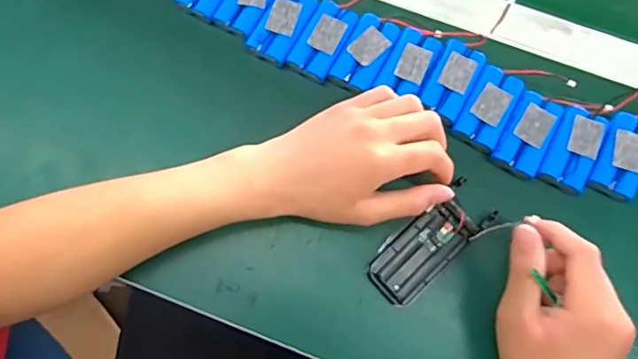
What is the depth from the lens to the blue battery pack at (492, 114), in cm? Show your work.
Edge pixels: (504, 73), (467, 141)
Real size parallel to the image plane ≈ 6.3 cm
Size in the image = √((504 − 467)² + (141 − 73)²) = 77 px
Focal length ≈ 510 px
Depth = focal length × real size / size in the image = 510 × 6.3 / 77 = 41.7 cm
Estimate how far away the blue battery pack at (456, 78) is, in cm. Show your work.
Edge pixels: (480, 53), (443, 121)
Real size parallel to the image plane ≈ 6.5 cm
Size in the image = √((480 − 443)² + (121 − 53)²) = 77 px
Depth = focal length × real size / size in the image = 510 × 6.5 / 77 = 43.1 cm
